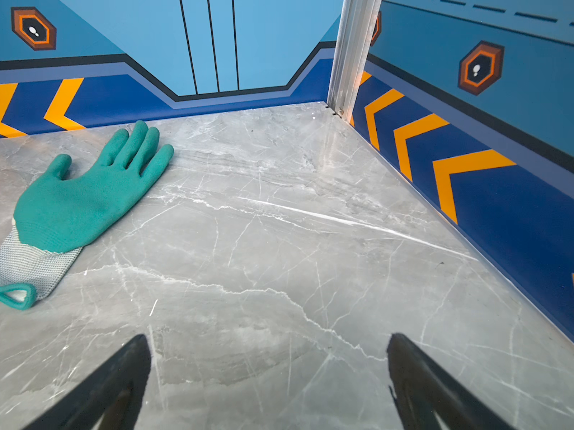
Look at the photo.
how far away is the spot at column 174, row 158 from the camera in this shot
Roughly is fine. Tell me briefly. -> It's roughly 0.30 meters from the lens.
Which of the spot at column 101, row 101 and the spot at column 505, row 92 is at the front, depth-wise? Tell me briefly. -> Going with the spot at column 505, row 92.
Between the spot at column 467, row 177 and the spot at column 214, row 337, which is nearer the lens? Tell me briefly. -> The spot at column 214, row 337 is closer.
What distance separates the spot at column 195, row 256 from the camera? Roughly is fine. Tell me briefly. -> That's 0.21 meters.
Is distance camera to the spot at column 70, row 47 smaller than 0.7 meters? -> yep
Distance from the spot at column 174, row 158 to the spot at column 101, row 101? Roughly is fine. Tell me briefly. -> About 0.19 meters, straight-line.
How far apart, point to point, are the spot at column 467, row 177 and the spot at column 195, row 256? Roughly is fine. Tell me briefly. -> My estimate is 0.32 meters.
